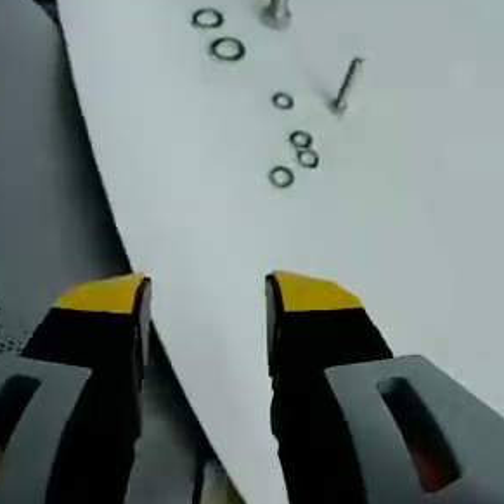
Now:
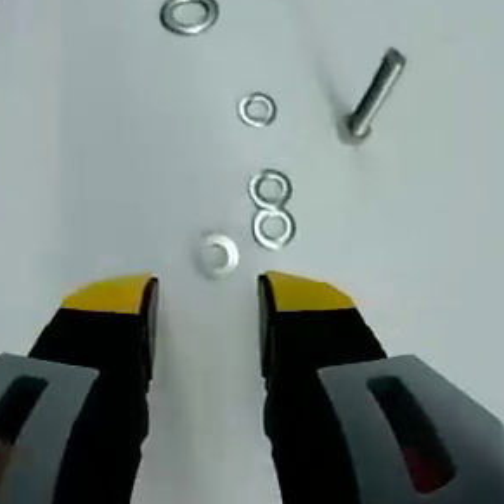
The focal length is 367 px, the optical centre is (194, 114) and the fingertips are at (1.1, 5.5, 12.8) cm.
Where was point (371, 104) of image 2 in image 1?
[346, 89]
